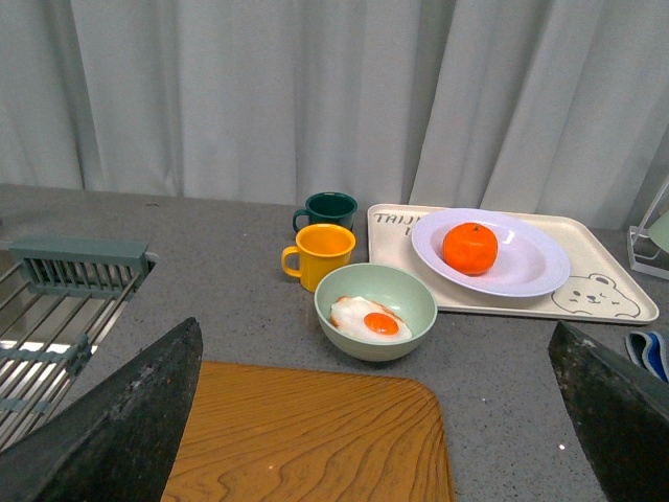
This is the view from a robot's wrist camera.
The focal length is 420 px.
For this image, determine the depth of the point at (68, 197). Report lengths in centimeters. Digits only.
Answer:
74.8
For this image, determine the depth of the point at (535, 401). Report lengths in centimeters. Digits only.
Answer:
42.1
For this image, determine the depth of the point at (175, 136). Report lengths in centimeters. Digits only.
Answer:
71.1
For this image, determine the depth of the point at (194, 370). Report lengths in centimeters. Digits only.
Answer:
9.5
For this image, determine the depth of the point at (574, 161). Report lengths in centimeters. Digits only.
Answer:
68.3
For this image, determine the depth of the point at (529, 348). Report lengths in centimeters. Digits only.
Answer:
48.5
